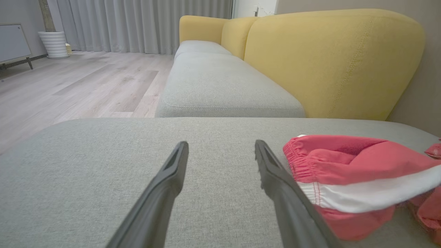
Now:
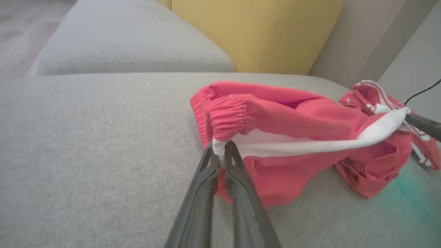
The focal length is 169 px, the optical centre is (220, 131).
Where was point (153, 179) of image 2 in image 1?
[259, 199]
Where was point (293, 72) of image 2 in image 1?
[368, 117]
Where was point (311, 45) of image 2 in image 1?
[389, 92]
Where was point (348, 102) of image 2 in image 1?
[435, 153]
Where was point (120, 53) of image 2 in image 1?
[213, 101]
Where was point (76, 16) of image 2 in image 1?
[180, 72]
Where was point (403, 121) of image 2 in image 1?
out of view
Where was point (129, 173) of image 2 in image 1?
[243, 192]
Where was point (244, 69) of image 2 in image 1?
[313, 113]
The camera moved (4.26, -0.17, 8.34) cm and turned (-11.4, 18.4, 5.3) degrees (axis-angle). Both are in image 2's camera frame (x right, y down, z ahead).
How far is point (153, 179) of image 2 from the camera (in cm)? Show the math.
Match in image 1: (259, 199)
Lens distortion: small
Without the rotation = (259, 199) rotated by (11.4, -18.4, -5.3) degrees = (207, 160)
Parallax in x = 207 - 153 = 54 px
Pixels from centre = 207 - 220 = -13 px
Depth = (focal length * move right - pixels from centre * move ahead) / parallax = (169 * 4.26 - (-13) * 8.34) / 54 = (719.94 - (-108.42)) / 54 = 828.36 / 54 = 15.3 cm
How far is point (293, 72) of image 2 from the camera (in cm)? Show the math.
Match in image 1: (368, 117)
Lens distortion: too large to triangulate
Depth by eye ~ 64.9 cm
